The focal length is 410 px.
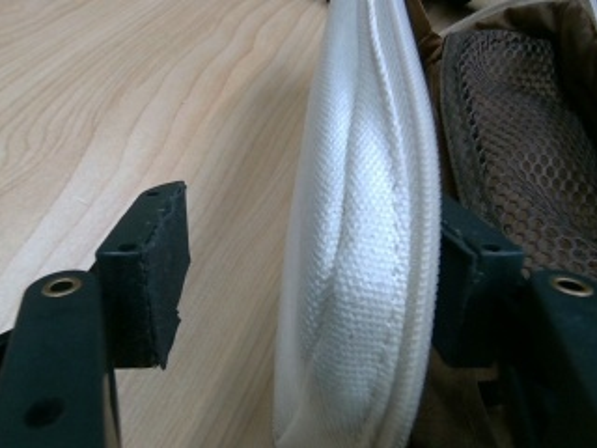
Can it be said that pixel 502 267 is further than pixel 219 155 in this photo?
No

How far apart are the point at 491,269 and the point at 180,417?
10.1 cm

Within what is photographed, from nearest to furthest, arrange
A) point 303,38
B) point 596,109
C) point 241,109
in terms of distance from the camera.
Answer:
point 596,109 < point 241,109 < point 303,38

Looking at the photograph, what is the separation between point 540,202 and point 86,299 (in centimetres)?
13.2

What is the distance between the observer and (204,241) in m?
0.164

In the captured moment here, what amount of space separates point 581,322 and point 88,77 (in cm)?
22.5

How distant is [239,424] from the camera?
0.128 m

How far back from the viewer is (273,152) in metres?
0.205

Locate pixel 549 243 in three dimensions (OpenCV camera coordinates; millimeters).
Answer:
(71, 6, 122)

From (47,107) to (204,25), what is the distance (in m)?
0.121

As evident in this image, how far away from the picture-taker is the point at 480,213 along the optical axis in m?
0.135

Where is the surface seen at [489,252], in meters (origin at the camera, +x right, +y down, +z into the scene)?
(0.034, 0.005, 0.076)

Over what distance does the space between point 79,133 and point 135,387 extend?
12.0 cm

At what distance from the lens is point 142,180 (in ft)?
0.570

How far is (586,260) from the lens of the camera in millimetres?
116

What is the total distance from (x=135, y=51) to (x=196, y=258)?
0.142 meters

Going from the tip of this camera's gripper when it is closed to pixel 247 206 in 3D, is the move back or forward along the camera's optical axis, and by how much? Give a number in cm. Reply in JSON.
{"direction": "forward", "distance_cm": 6.9}

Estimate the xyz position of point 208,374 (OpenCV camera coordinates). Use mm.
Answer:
(-31, 51, 134)

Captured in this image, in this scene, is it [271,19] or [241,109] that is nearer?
[241,109]

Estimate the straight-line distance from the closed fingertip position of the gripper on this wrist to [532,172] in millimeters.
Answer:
85

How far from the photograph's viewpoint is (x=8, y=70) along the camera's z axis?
19.1 centimetres

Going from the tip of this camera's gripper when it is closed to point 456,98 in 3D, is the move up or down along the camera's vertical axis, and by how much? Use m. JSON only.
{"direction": "up", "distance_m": 0.054}

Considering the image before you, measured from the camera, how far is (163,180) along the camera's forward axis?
177 millimetres

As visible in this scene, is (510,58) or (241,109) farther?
(241,109)

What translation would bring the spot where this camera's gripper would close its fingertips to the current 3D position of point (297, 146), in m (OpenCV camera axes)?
(0.000, -0.042, 0.101)

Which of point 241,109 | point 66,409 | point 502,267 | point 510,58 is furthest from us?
point 241,109

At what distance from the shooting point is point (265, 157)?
20.2 centimetres
